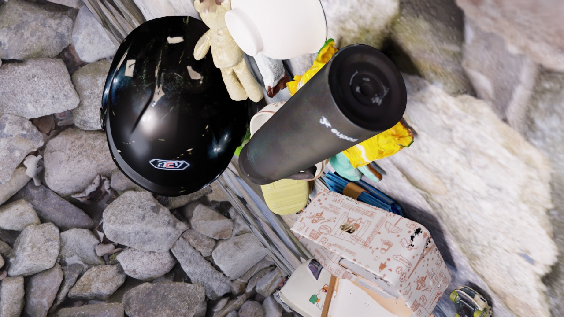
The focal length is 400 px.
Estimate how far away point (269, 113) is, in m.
0.49
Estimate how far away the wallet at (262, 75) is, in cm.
57.9
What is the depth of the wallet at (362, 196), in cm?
58.4
